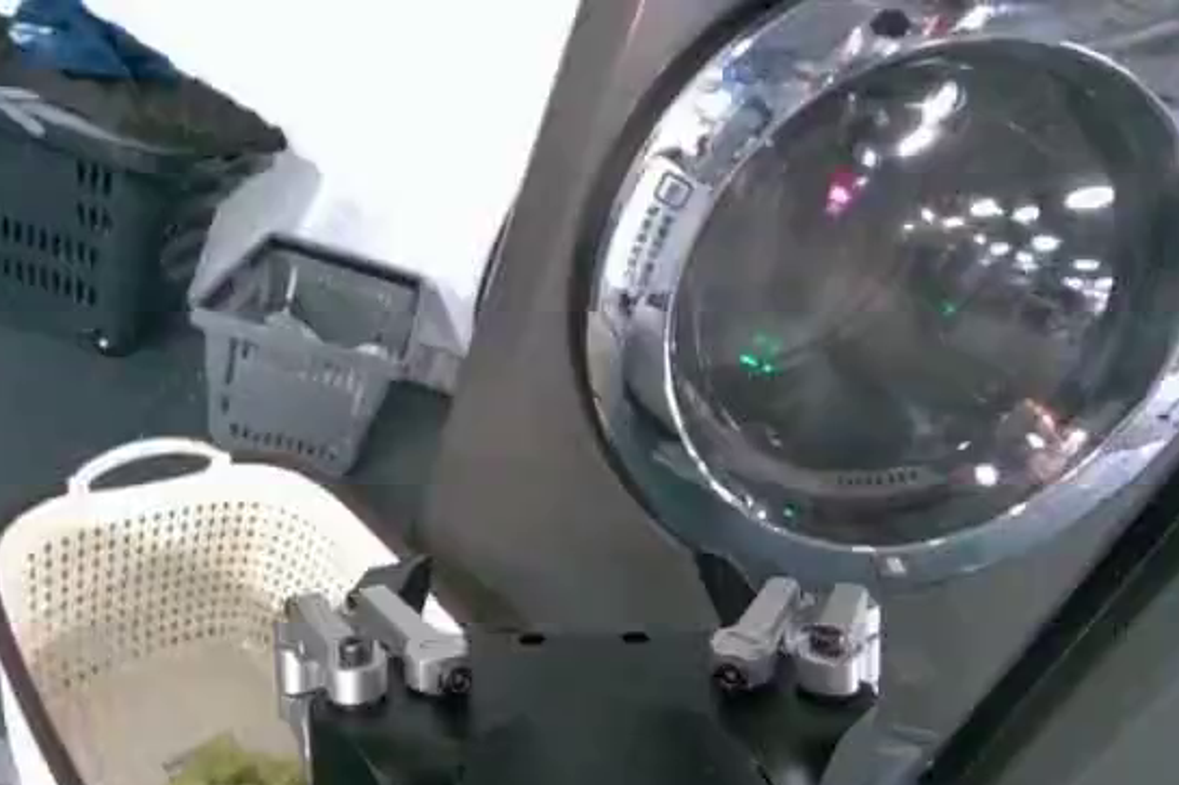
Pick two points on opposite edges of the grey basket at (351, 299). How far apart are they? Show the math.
Real size ~ 24.6 cm
Edges: (198, 325), (393, 382)
Size in pixels = sqrt((393 - 198)**2 + (382 - 325)**2) = 203 px
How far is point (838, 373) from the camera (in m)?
0.664
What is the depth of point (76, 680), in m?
0.628
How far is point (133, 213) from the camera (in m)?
0.965
